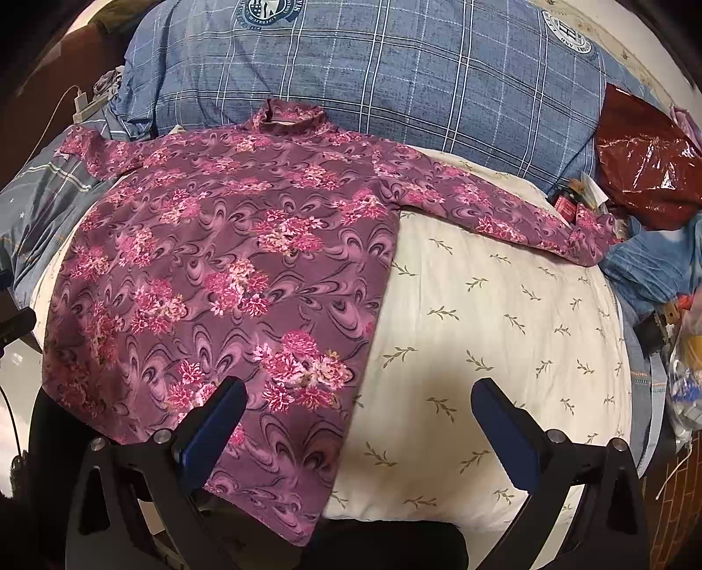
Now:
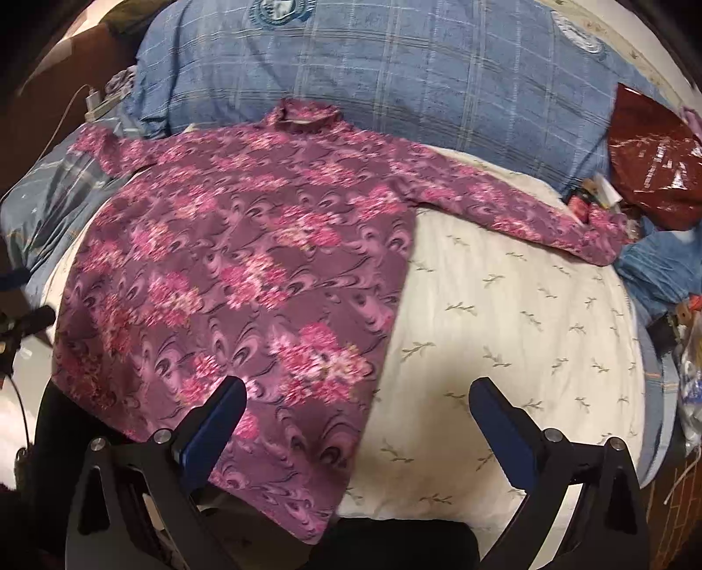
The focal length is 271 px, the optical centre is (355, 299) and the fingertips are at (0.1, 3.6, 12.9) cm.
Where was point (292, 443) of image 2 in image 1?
[277, 448]
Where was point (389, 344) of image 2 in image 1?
[371, 350]
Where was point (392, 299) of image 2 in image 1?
[374, 305]
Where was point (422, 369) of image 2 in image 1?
[404, 375]
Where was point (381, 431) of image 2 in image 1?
[363, 436]
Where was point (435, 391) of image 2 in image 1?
[417, 396]
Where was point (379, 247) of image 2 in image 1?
[360, 252]
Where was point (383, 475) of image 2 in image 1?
[367, 478]
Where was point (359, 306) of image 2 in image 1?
[340, 313]
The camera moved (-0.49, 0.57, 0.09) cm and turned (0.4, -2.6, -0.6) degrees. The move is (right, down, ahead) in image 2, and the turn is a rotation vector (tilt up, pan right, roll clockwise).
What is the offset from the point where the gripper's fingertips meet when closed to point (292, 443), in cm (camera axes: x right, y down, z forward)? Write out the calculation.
Same point in image 1: (277, 448)
Lens distortion: too large to triangulate
Estimated depth ≈ 15.3 cm
Right of the camera ≈ -4.0 cm
Down from the camera ≈ 9.3 cm
From the fingertips = (right, down, depth) − fingertips = (-4.0, 9.3, 15.3) − (0.1, 3.6, 12.9) = (-4.1, 5.7, 2.4) cm
Between the fingers? no
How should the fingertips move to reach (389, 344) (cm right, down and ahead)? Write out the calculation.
Same point in image 1: (371, 350)
Lens distortion: small
With the camera's turn undone = (371, 350) rotated by (-0.4, 2.6, 0.6) degrees = (383, 352)
Disparity in y = 352 − 344 = 8 px, too small to triangulate
Estimated depth ≈ 19.3 cm
Right of the camera = (x − centre x) × depth ÷ focal length = (389 − 355) × 19.3 ÷ 271 = 2.4 cm
Down from the camera = (y − centre y) × depth ÷ focal length = (344 − 299) × 19.3 ÷ 271 = 3.2 cm
From the fingertips = (right, down, depth) − fingertips = (2.4, 3.2, 19.3) − (0.1, 3.6, 12.9) = (2.3, -0.4, 6.4) cm
Between the fingers? no
